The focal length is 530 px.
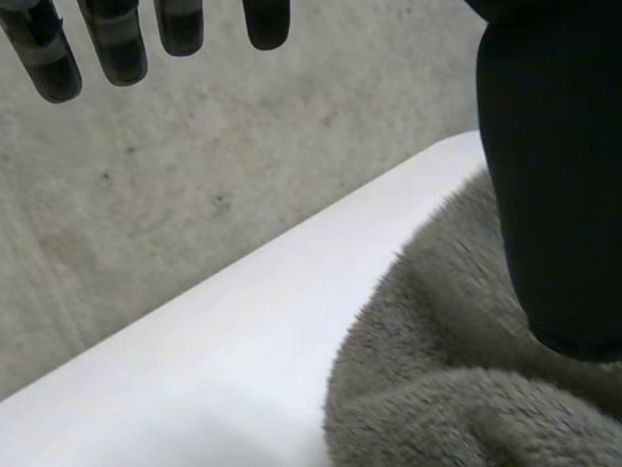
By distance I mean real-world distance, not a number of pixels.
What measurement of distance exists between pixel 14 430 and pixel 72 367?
8.5 cm

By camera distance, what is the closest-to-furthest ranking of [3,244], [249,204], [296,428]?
[296,428] → [3,244] → [249,204]

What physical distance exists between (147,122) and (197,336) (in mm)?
245

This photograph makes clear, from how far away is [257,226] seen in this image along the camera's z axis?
0.659 meters

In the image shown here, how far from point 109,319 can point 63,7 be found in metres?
0.319

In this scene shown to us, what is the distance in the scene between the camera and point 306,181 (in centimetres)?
70.8

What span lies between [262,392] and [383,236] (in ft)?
0.816

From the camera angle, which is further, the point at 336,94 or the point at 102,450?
the point at 336,94

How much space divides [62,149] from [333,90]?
0.376 metres

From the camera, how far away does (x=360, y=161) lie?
2.523 feet

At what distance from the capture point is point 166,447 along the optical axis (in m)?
0.346

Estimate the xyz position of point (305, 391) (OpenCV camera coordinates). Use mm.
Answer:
(-4, 111, 368)

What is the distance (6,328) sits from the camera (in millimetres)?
480

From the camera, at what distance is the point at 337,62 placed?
739mm

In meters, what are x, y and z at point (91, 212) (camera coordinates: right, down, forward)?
(-0.226, -0.022, 0.529)

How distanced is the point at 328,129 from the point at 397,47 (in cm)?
19.8

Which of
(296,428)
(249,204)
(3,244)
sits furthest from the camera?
(249,204)

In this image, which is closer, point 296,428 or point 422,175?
point 296,428

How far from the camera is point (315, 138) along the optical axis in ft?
2.346

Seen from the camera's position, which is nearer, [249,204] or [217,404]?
[217,404]

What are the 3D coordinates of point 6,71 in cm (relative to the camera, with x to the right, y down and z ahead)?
(-28.7, -15.3, 47.7)

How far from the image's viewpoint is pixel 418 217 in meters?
0.588

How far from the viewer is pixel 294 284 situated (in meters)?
0.530
